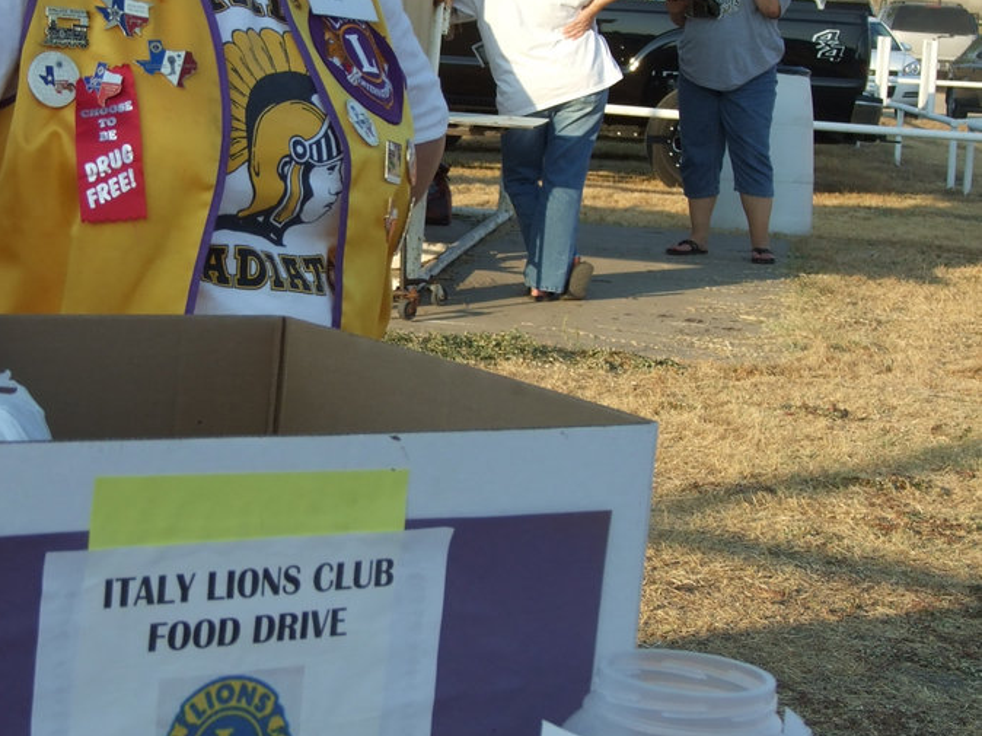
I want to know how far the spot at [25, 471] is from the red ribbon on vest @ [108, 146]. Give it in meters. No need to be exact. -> Roughly 0.7 m.
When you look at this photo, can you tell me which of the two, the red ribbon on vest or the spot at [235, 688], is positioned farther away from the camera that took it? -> The red ribbon on vest.
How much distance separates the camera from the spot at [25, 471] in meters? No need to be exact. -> Roughly 1.5 m.
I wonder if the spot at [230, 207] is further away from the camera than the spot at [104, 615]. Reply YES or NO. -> YES.
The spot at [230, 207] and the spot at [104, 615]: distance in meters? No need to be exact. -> Roughly 0.8 m.
